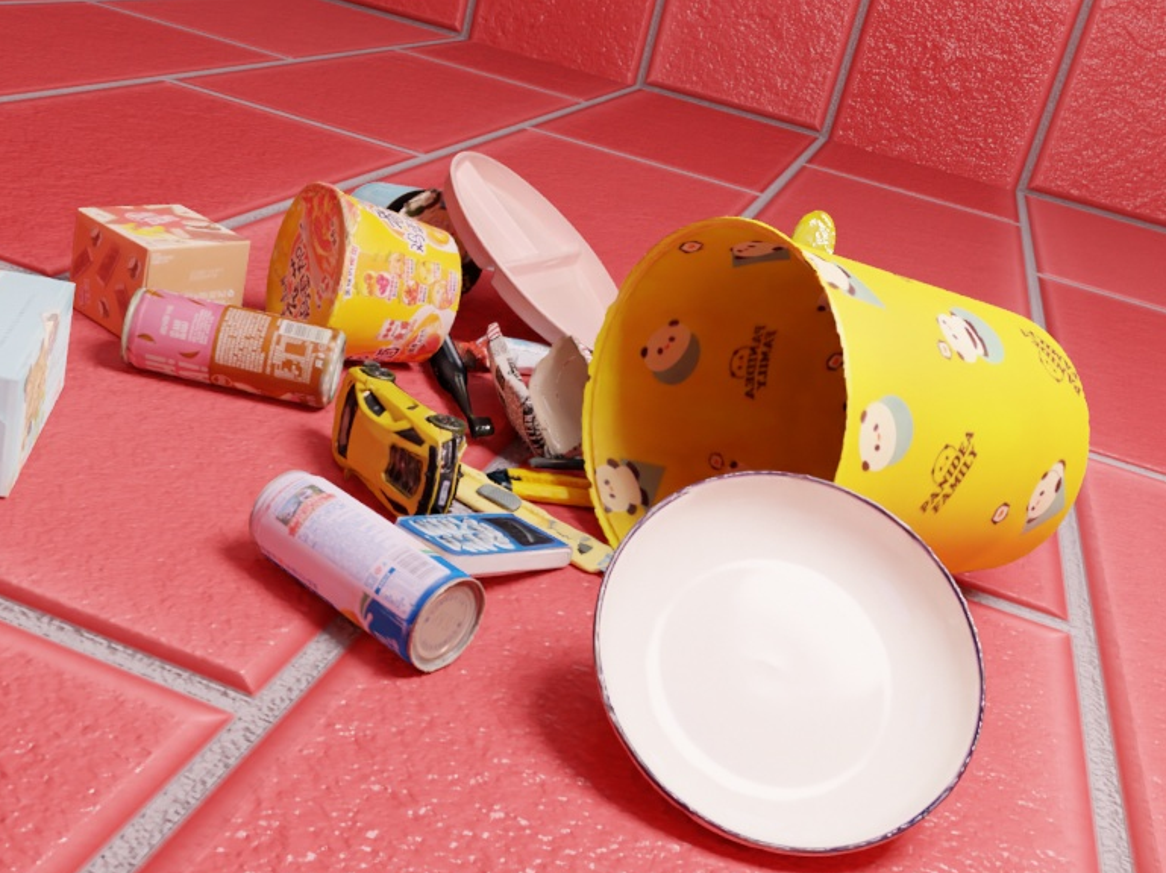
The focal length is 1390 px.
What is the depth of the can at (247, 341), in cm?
97.3
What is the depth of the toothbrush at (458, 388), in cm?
106.7
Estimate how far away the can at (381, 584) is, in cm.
73.5
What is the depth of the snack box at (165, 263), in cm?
105.3
